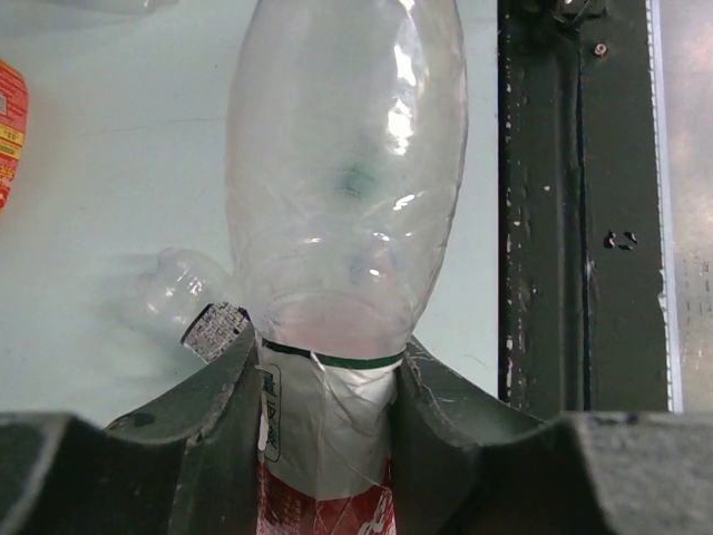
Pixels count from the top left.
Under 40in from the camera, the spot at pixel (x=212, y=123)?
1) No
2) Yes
2
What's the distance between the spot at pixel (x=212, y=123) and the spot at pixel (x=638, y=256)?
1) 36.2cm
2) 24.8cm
1
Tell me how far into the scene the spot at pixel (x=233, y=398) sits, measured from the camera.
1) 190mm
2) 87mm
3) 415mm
2
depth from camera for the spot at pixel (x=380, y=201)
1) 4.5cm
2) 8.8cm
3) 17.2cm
2
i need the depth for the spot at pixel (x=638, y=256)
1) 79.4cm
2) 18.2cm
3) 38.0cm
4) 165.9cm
3
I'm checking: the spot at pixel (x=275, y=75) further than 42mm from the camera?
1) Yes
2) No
1
